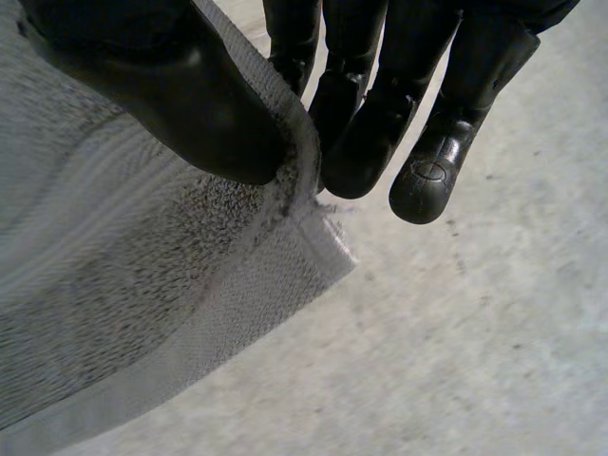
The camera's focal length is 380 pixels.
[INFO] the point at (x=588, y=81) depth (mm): 752
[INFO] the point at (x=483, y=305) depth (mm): 643
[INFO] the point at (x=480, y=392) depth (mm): 620
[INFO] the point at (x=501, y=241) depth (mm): 668
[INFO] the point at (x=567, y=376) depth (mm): 652
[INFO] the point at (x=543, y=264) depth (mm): 677
